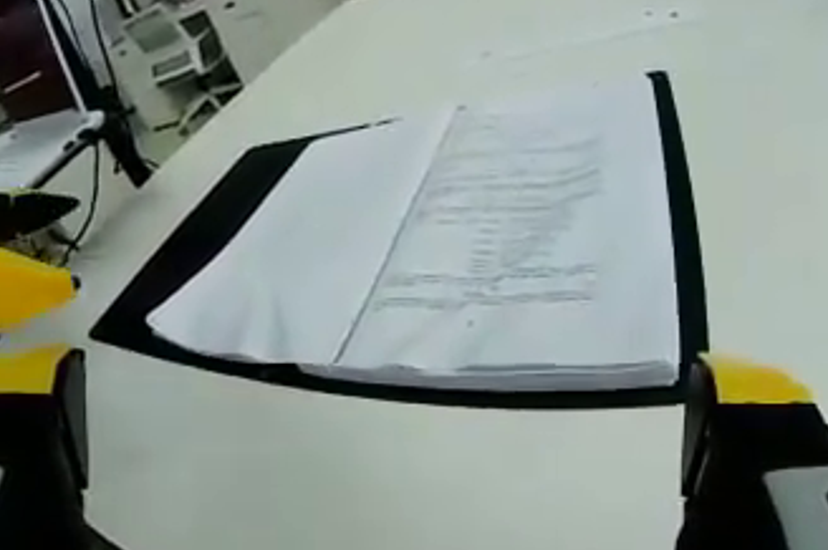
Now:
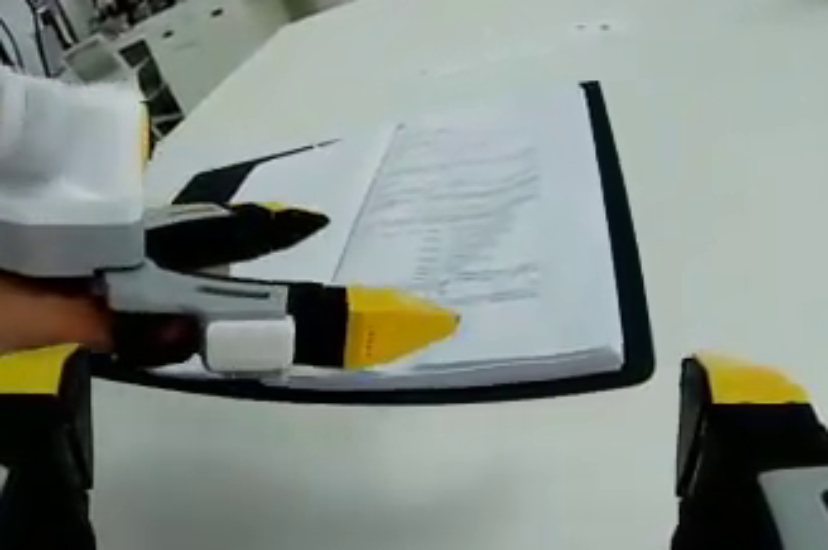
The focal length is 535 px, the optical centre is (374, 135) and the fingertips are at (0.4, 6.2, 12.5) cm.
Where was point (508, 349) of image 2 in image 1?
[559, 354]
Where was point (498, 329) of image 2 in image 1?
[550, 331]
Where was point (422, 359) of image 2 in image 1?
[469, 359]
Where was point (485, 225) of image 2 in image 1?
[544, 219]
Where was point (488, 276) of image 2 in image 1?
[544, 274]
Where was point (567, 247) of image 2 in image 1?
[627, 248]
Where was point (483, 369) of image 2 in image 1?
[530, 374]
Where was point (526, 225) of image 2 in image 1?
[585, 222]
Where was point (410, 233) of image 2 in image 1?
[466, 222]
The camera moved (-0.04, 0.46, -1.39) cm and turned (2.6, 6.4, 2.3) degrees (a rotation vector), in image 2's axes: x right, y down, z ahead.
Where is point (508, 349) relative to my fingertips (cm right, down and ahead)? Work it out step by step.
Same point in image 1: (559, 354)
Lens distortion: too large to triangulate
Estimated depth ≈ 24.6 cm
Right of the camera ≈ 6.7 cm
Down from the camera ≈ 10.7 cm
Offset = (right, down, depth) − fingertips = (6.7, 10.7, 24.6) − (0.4, 6.2, 12.5) = (6.3, 4.5, 12.1) cm
Would the fingertips close on that exact spot? no
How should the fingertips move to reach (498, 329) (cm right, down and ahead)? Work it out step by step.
Same point in image 1: (550, 331)
Lens distortion: too large to triangulate
Estimated depth ≈ 26.0 cm
Right of the camera ≈ 6.4 cm
Down from the camera ≈ 10.1 cm
Offset = (right, down, depth) − fingertips = (6.4, 10.1, 26.0) − (0.4, 6.2, 12.5) = (6.0, 3.9, 13.5) cm
Would the fingertips close on that exact spot? no
